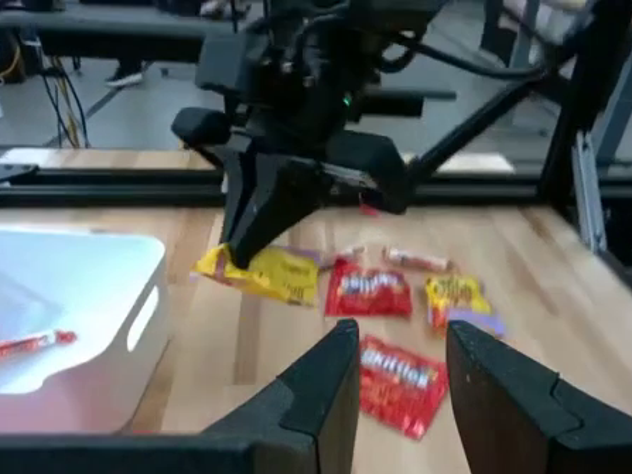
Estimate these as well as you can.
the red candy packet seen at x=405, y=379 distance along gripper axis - 8.3 inches
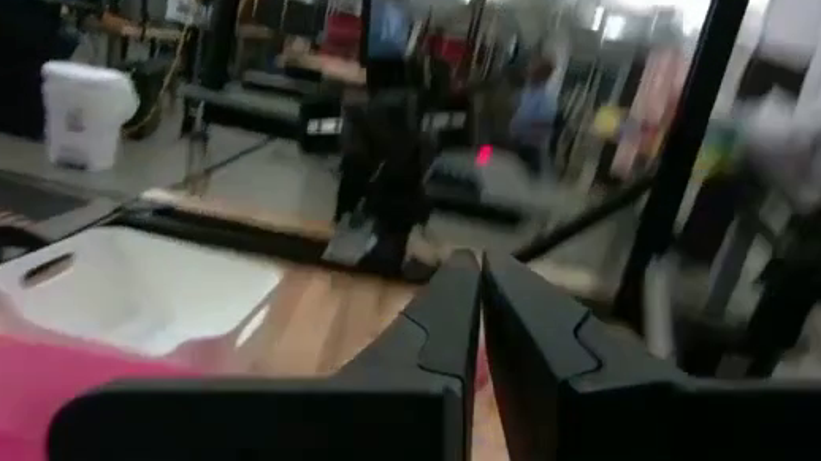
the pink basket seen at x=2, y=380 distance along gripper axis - 6.6 inches
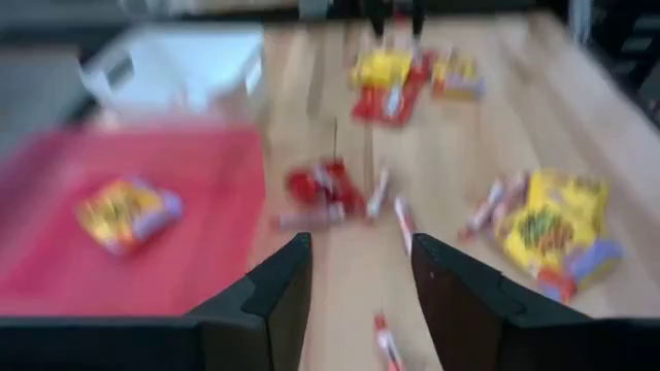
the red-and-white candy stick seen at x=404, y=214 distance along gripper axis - 7.6 inches
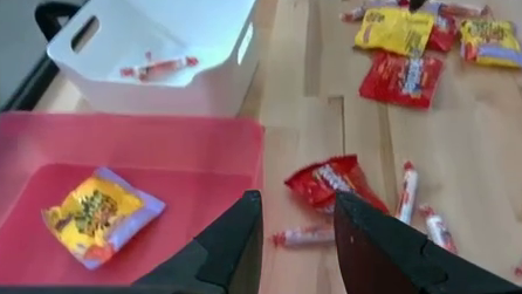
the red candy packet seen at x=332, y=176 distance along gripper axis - 7.6 inches
